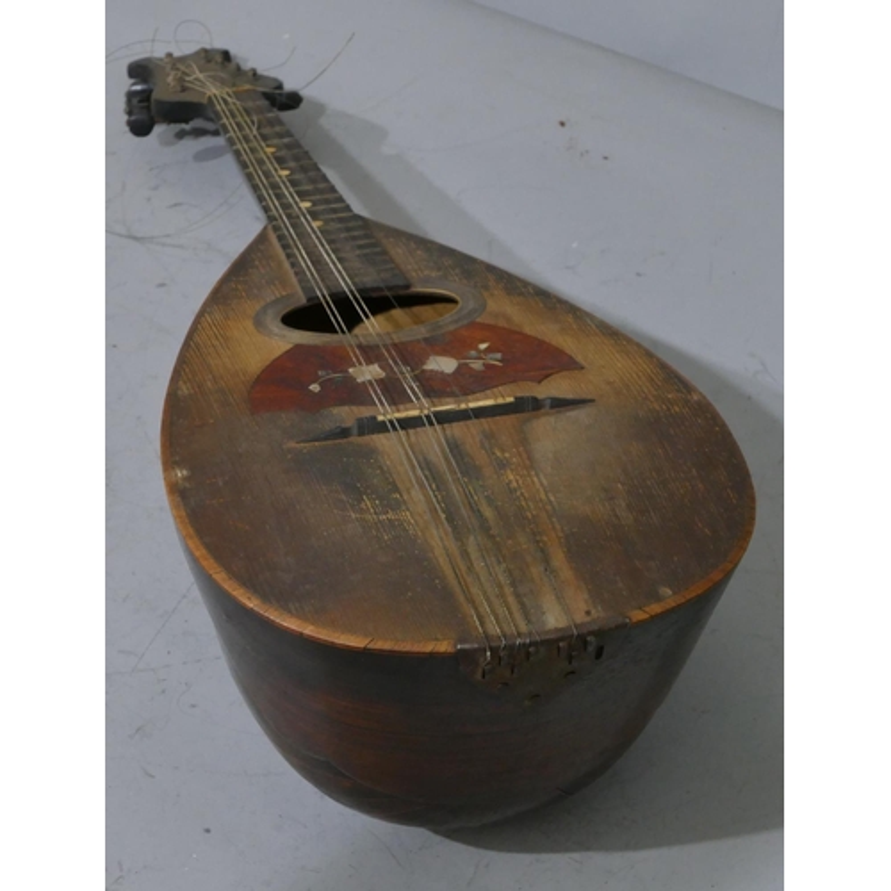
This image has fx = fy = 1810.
Operator: Checking: how far is the string at (384, 343) from my camera right now, in meters?
Robot: Approx. 0.806 meters.
Operator: Less than 0.45 meters from the camera: is that where the red decorative inlay at (407, 369) is? (Y/N)
Robot: N.
Operator: From the camera, how far is the mandolin neck at (303, 204), in meters?
Robot: Approx. 0.909 meters.
Operator: The mandolin at (426, 494) or the tuning peg at (139, 107): which one is nearer the camera?
Robot: The mandolin.
